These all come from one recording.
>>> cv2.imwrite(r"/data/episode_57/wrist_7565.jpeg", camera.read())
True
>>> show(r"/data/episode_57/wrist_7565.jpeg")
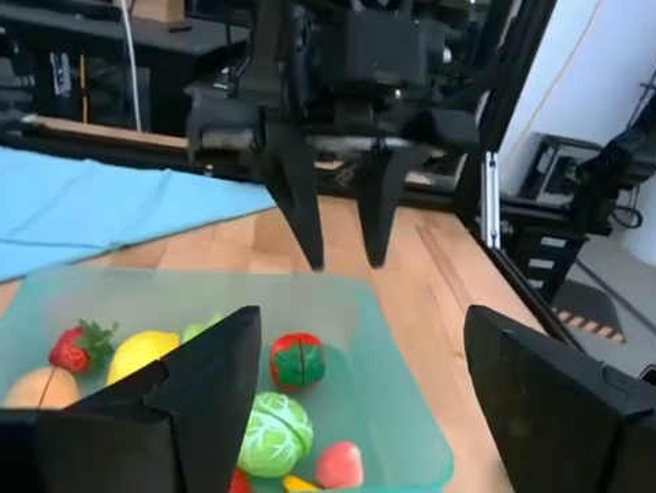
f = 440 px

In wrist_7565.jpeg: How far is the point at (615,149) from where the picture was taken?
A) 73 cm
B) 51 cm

A) 73 cm

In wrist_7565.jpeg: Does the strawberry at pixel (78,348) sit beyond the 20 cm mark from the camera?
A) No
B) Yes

B) Yes

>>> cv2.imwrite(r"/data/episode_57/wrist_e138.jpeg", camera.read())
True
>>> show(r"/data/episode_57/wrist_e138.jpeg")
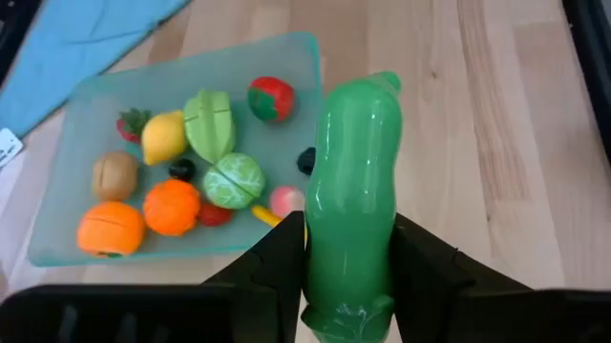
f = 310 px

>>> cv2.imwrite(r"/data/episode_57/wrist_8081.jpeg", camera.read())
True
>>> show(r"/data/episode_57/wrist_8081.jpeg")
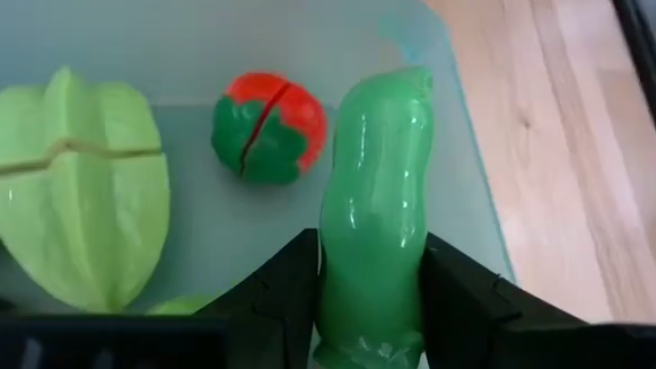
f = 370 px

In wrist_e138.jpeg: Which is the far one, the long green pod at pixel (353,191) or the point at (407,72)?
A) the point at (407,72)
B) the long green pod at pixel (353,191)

A) the point at (407,72)

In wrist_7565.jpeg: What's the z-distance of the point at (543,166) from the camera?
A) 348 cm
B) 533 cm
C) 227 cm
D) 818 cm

A) 348 cm

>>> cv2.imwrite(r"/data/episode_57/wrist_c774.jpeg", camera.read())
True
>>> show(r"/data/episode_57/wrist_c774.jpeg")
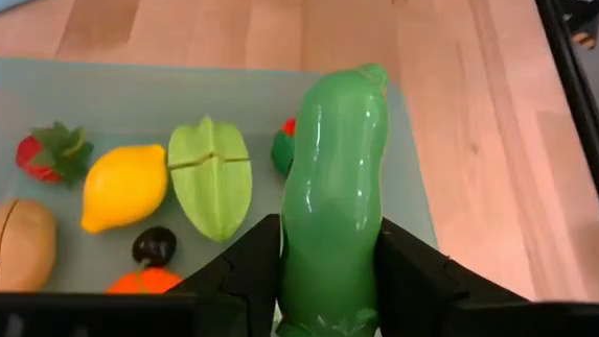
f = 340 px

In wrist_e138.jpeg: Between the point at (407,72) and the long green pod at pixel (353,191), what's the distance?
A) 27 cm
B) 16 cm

A) 27 cm

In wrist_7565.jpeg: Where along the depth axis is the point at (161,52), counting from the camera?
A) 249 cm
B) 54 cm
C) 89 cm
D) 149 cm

C) 89 cm

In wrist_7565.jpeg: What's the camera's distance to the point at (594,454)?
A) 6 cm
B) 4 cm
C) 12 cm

A) 6 cm

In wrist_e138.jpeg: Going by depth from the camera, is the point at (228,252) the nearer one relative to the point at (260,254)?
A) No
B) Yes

A) No

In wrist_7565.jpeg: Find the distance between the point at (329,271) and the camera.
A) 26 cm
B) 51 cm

B) 51 cm

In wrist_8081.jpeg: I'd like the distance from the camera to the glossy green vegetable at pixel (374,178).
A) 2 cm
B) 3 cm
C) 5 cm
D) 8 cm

D) 8 cm

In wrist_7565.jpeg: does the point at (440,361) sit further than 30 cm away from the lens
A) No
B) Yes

B) Yes

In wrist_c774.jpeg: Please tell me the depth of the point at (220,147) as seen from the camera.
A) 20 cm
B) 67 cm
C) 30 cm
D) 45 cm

A) 20 cm

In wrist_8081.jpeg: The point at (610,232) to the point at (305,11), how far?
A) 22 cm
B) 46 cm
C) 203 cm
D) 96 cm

A) 22 cm

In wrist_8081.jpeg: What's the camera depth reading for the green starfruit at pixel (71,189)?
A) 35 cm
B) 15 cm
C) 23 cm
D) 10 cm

D) 10 cm

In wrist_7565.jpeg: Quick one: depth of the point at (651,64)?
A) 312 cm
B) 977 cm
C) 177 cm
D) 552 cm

A) 312 cm

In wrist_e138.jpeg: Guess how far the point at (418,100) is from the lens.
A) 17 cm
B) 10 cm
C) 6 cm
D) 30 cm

D) 30 cm

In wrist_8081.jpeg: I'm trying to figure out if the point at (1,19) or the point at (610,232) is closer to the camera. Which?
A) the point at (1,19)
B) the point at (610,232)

A) the point at (1,19)

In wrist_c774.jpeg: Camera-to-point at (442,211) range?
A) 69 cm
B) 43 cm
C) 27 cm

C) 27 cm

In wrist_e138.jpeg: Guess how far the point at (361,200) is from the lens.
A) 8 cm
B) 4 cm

A) 8 cm

